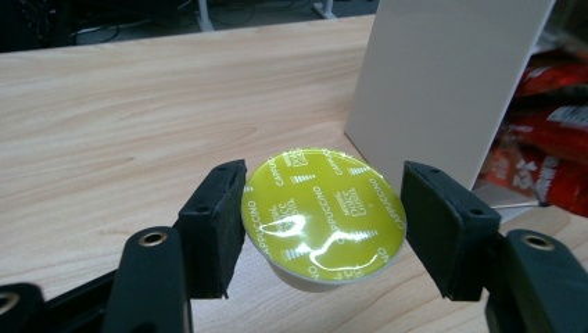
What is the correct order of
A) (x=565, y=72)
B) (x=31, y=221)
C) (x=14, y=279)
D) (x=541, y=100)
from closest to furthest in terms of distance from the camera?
(x=565, y=72) < (x=541, y=100) < (x=14, y=279) < (x=31, y=221)

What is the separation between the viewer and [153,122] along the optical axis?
0.252 meters

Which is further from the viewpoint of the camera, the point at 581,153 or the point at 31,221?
the point at 31,221

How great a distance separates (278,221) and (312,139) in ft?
0.582

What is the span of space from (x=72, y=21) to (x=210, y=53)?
159.5 centimetres

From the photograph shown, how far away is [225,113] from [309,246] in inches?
8.27

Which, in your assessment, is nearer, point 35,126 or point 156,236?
point 156,236

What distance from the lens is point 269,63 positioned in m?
0.325

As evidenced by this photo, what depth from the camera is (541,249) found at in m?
0.061

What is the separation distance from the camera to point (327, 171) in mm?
100

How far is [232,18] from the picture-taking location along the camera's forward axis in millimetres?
1713

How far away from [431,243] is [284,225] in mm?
40

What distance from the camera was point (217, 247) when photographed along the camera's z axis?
71 millimetres

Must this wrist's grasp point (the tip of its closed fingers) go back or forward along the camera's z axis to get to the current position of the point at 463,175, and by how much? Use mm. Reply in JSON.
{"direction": "forward", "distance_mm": 50}

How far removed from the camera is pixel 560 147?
0.125 meters

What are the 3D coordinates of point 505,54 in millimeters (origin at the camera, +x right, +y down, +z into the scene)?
(89, -47, 126)

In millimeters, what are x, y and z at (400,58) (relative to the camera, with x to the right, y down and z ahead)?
(64, -65, 182)

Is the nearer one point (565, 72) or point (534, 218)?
point (565, 72)

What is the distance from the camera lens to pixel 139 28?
1.533 metres

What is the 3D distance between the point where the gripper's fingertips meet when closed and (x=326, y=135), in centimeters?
15.4

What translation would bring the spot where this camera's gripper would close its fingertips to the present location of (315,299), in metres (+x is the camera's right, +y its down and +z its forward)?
(0.003, 0.069, 0.061)

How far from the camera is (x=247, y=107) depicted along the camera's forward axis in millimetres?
276

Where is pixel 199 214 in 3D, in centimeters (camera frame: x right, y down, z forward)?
(-2.2, 1.1, 6.8)

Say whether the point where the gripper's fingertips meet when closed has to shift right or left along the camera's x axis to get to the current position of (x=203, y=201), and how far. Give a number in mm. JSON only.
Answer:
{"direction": "left", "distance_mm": 32}

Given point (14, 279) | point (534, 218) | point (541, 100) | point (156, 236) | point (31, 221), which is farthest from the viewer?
point (534, 218)

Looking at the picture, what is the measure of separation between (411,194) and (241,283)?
0.123 metres
